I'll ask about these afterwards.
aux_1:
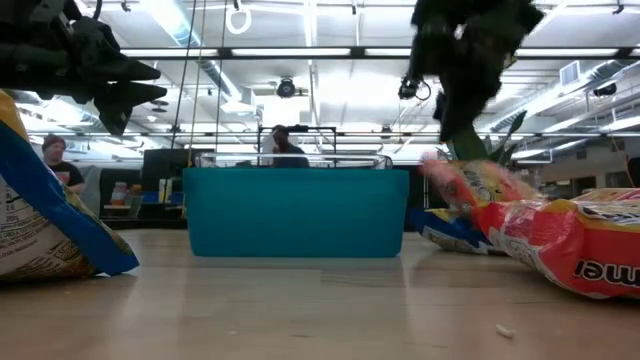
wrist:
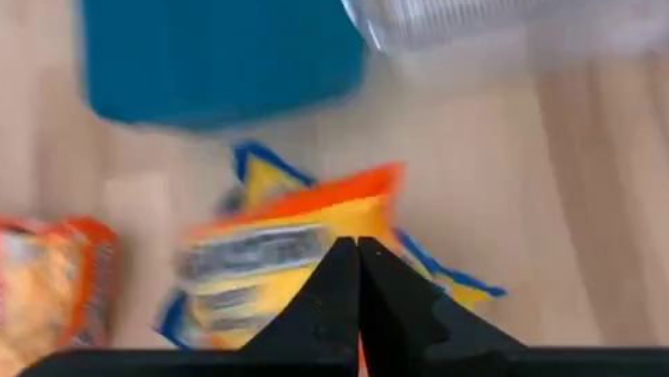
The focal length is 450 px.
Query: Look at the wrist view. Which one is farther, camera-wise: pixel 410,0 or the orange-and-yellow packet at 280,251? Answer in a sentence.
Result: It would be pixel 410,0.
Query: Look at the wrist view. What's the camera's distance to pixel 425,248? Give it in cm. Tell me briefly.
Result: Approximately 23.1 centimeters.
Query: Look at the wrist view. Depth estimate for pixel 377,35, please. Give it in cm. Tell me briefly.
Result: 24.3 centimeters from the camera.
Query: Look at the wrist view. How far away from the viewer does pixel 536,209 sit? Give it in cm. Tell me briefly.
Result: 22.2 centimeters from the camera.
